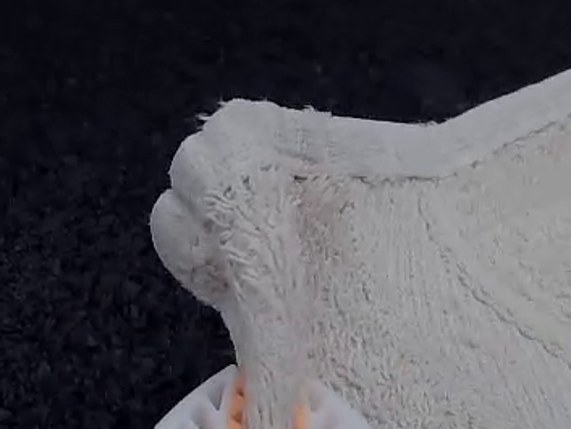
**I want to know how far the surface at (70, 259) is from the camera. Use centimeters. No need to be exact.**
16cm

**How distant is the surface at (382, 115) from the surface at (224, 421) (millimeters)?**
95mm

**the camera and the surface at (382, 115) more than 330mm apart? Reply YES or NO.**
NO

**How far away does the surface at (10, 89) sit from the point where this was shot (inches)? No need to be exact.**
7in

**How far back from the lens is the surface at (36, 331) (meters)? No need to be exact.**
0.15m

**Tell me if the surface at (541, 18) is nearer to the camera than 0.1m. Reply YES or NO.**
NO

